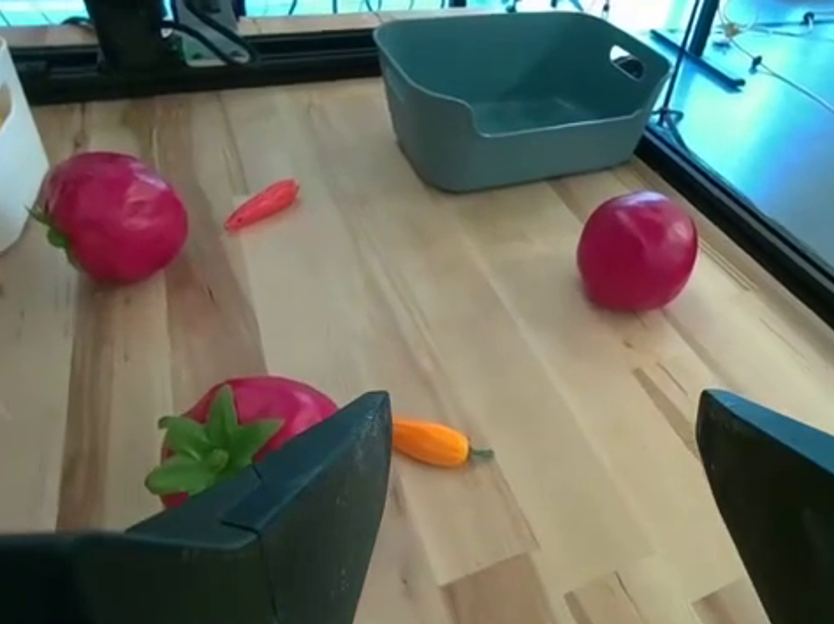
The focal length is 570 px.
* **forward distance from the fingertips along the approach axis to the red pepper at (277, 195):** 0.28m
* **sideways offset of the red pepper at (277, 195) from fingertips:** 0.16m to the left
